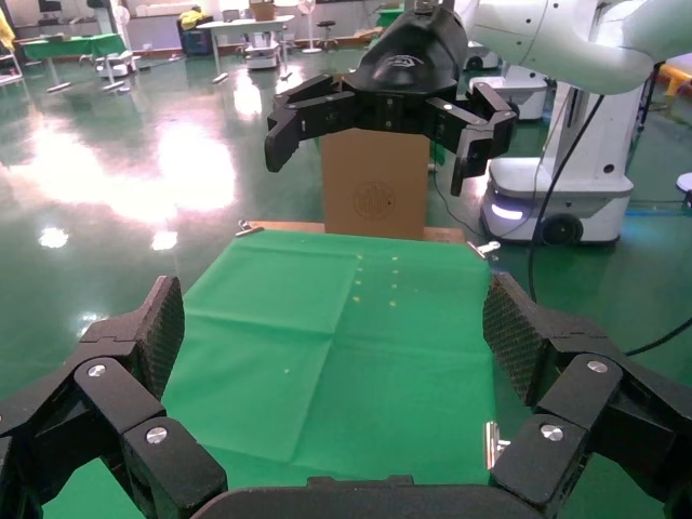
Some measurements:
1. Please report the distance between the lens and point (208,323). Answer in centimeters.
86.1 cm
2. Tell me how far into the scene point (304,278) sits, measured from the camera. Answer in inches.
39.7 in
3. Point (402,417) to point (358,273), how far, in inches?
15.3 in
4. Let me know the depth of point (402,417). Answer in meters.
0.711 m
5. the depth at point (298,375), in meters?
0.769 m
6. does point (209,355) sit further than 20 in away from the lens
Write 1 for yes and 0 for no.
1
